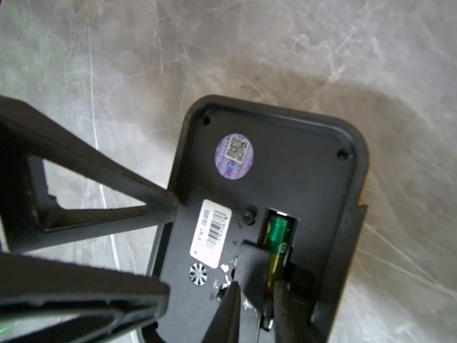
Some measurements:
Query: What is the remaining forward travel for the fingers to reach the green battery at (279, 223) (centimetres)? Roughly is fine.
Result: 2
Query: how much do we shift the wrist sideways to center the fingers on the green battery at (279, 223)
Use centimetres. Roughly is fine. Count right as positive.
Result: 1
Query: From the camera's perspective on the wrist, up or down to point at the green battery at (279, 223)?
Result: up
